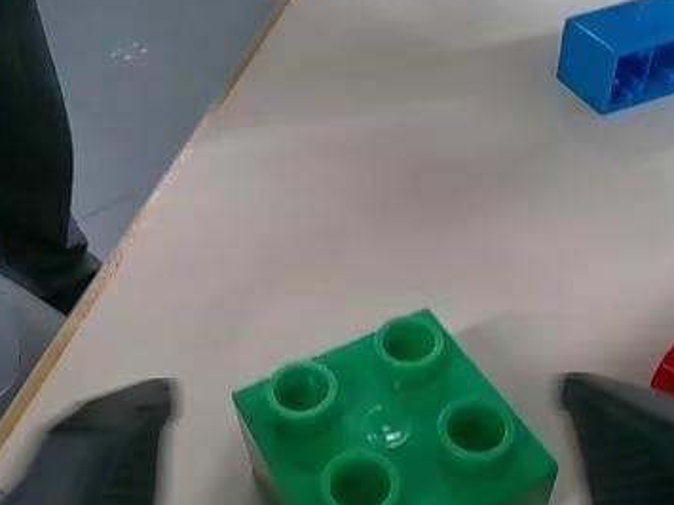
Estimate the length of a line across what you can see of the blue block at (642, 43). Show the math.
Actual size: about 2.4 cm
Endpoints: (630, 0), (657, 97)
Apparent size = sqrt((657 - 630)^2 + (97 - 0)^2) = 101 px
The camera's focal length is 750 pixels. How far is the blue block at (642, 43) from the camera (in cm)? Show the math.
Distance = focal length * actual size / apparent size = 750 * 2.4 / 101 = 17.8 cm
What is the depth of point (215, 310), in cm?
13.9
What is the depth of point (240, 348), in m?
0.133
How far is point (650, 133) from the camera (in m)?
0.165
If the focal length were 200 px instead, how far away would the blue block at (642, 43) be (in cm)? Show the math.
Distance = focal length * actual size / apparent size = 200 * 2.4 / 101 = 4.8 cm
